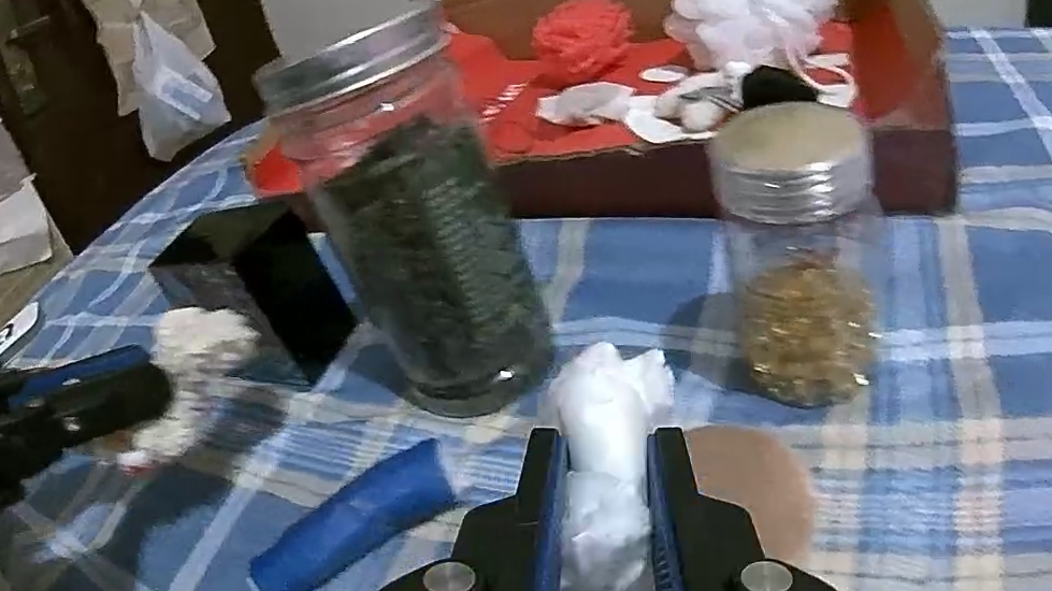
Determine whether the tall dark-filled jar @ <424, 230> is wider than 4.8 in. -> No
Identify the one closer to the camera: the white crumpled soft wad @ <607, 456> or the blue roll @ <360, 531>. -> The white crumpled soft wad
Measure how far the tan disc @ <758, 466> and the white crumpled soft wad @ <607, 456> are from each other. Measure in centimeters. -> 6.5 cm
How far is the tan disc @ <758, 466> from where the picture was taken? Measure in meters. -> 0.164 m
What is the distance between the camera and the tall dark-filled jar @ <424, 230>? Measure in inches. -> 7.1 in
